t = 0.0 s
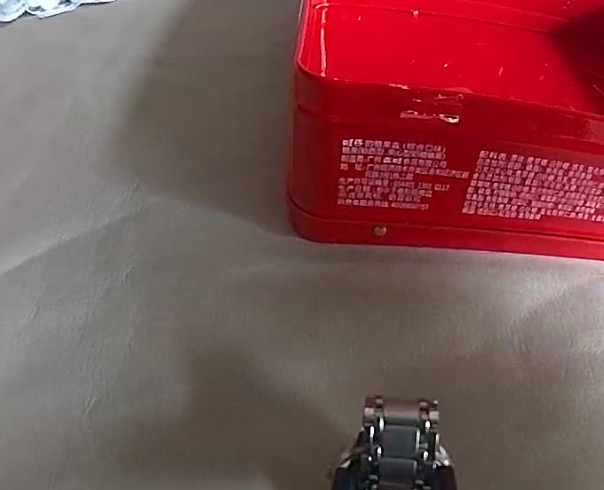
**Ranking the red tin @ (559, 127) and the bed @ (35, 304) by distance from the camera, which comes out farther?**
bed

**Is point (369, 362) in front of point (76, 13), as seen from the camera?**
Yes

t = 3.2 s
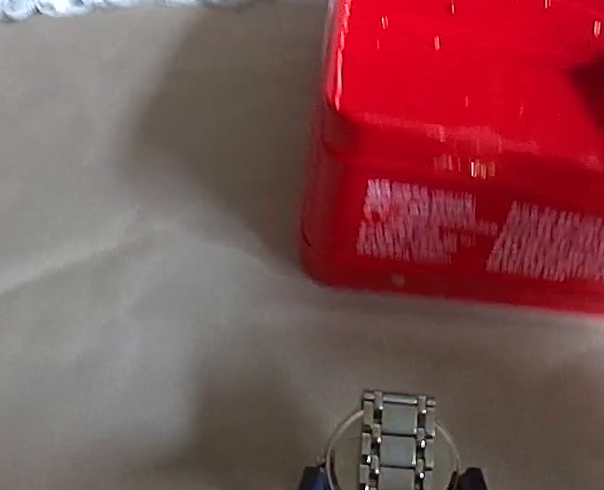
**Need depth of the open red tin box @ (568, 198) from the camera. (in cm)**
15.1

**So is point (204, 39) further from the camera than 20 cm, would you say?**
Yes

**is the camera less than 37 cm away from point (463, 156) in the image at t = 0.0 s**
Yes

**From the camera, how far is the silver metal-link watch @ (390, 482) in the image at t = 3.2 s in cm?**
10.5

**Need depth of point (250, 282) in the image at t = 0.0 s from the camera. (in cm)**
18.7

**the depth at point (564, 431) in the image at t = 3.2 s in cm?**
15.2

